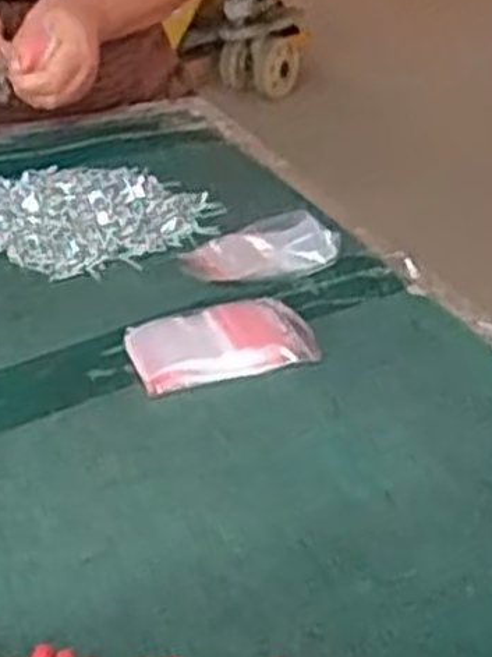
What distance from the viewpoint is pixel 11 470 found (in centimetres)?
57.9

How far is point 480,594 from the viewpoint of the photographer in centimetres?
51.2

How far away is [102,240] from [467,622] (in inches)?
16.49

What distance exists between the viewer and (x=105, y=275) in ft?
2.551

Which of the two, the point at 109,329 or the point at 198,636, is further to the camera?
the point at 109,329

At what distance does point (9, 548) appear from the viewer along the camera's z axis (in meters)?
0.531

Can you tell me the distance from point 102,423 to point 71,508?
79mm

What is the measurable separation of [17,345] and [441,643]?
341 mm

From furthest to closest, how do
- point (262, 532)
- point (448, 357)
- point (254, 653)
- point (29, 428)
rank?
point (448, 357) → point (29, 428) → point (262, 532) → point (254, 653)

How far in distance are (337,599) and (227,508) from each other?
8.2 cm

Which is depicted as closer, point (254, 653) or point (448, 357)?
point (254, 653)

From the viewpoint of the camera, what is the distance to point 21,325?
27.99 inches

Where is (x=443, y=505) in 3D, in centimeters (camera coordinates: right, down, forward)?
(10.5, 9.4, 56.7)

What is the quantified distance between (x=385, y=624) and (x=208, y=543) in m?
0.098

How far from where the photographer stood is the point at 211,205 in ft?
2.874

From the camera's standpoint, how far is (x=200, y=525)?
0.549 metres

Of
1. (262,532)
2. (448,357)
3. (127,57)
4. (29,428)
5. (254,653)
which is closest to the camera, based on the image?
(254,653)

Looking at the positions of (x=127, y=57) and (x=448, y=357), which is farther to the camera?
(x=127, y=57)

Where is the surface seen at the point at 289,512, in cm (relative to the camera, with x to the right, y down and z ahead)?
(2.3, 9.7, 55.9)

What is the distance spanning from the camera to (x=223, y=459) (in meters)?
0.595

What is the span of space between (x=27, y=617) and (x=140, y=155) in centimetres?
53.2

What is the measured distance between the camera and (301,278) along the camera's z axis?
78.6 centimetres

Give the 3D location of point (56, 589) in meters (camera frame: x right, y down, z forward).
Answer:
(-0.093, 0.127, 0.514)
